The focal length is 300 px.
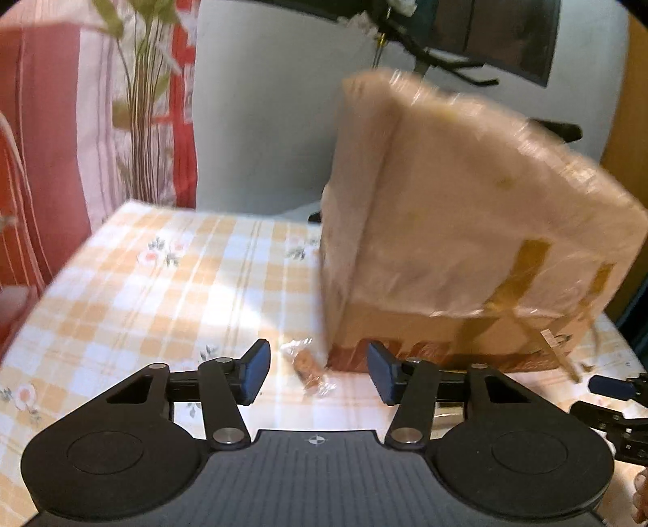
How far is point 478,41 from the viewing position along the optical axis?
1.026 meters

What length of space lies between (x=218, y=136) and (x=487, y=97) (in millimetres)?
1185

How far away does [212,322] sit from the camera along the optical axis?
0.270m

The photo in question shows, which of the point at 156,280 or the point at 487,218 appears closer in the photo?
the point at 487,218

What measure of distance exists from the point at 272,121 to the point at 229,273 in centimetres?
102.9

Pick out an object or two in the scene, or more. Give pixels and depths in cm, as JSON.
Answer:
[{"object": "small wrapped candy", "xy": [306, 367], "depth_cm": 24.6}, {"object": "checked desk", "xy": [162, 284], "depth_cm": 29.8}]

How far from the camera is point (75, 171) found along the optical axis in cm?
31.0

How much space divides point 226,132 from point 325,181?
0.689 metres

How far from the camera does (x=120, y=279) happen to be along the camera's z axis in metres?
0.290

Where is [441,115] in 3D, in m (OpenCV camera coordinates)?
(0.059, -0.076, 0.121)

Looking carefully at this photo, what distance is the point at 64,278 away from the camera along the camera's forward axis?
0.272m

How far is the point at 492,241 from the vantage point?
0.162 metres

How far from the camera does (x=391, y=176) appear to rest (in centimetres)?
14.5

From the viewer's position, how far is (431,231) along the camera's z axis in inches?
6.31

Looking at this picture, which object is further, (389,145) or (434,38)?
(434,38)

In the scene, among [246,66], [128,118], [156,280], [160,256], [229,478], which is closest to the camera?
[229,478]

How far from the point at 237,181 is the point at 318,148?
46.9cm

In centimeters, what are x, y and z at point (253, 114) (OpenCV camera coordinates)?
(-24.9, -63.0, 104.8)
